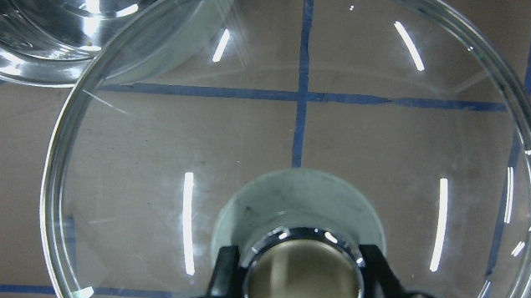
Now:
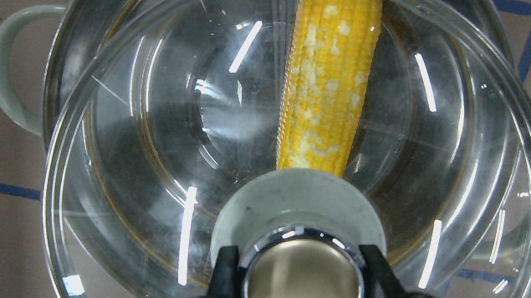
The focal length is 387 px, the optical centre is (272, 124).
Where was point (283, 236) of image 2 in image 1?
moved
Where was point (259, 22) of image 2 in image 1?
out of view
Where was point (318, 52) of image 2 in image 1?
out of view
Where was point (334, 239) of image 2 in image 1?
moved
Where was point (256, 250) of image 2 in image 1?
moved
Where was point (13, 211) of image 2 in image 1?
out of view
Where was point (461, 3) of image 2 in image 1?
out of view
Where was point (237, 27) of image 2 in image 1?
out of view
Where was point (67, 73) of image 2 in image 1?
out of view
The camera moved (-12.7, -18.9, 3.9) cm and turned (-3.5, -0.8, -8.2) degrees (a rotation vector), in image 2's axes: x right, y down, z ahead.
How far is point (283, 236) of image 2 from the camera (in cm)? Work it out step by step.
In image 1: it moved, so can't triangulate
Depth: about 13.5 cm
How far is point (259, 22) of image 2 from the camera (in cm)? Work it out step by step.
In image 1: out of view, so can't triangulate
Depth: about 26.3 cm
